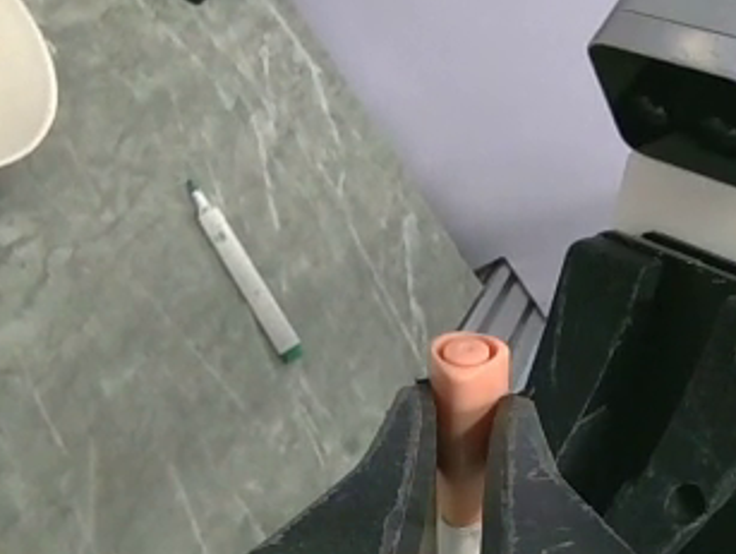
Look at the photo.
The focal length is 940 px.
how far is the spot at pixel (29, 459) from the spot at pixel (243, 312) in real life
[millimeters]
Estimated: 159 mm.

How far back from the lens is the spot at pixel (600, 200)? [millimeters]
Close to 753 mm.

Along the viewing direction, how far away is the spot at pixel (243, 312)? [millimeters]
I'd estimate 523 mm.

depth from camera for the spot at pixel (106, 377)
[millimeters]
Roughly 434 mm.

